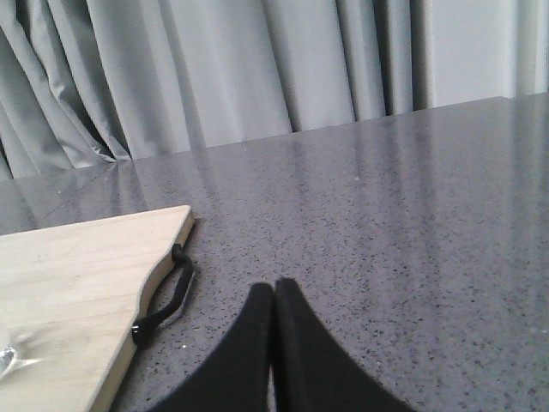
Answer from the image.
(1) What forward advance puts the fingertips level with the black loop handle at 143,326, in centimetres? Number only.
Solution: 12
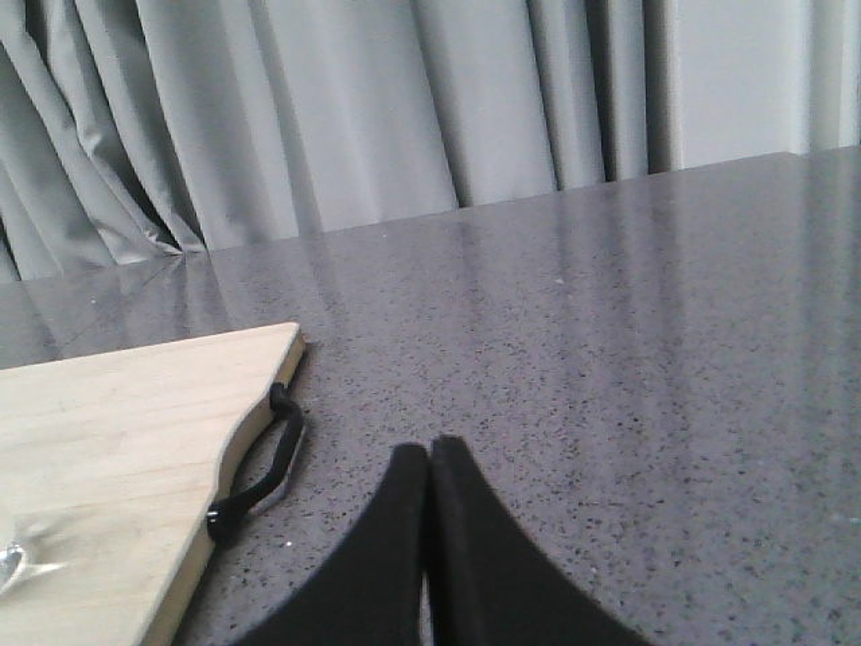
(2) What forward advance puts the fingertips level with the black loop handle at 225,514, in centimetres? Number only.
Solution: 12
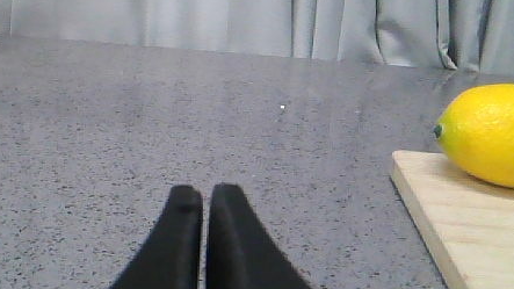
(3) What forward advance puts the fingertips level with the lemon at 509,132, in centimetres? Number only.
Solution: 20
